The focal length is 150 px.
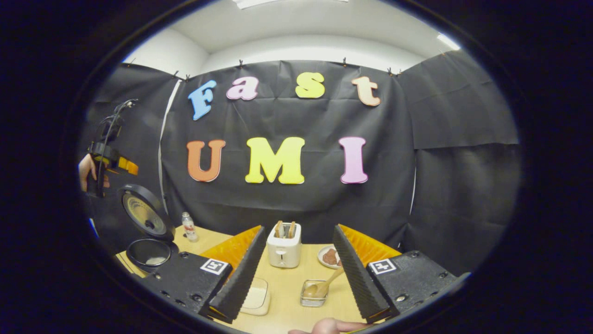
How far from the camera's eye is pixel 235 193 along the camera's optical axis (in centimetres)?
82.1

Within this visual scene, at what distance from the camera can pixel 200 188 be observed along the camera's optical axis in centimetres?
80.8

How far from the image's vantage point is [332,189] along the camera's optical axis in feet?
2.633

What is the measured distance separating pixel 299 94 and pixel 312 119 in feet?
0.744

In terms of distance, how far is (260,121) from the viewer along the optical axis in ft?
2.773

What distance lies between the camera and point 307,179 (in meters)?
0.820

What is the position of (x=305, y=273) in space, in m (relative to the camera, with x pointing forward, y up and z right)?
(0.442, -0.464, 0.031)

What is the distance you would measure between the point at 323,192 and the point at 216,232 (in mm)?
704

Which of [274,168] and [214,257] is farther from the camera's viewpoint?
[274,168]

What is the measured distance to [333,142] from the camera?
82.9cm

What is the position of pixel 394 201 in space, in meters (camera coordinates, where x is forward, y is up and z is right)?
(0.761, -0.229, 0.612)

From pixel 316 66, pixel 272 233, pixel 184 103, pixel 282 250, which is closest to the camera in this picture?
pixel 282 250

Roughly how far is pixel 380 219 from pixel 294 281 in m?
0.653

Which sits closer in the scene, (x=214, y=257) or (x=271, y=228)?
(x=214, y=257)

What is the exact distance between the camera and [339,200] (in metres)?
0.796

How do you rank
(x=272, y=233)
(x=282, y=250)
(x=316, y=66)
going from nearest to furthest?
(x=282, y=250) < (x=272, y=233) < (x=316, y=66)

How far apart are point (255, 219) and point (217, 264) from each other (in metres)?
0.818

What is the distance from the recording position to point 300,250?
57.1 centimetres

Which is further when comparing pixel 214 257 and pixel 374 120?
pixel 374 120

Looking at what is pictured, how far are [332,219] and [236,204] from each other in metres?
0.581

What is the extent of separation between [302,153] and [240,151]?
0.376 meters

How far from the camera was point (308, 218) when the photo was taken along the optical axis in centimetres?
79.9

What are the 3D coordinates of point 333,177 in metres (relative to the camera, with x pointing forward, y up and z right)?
(0.809, -0.051, 0.200)
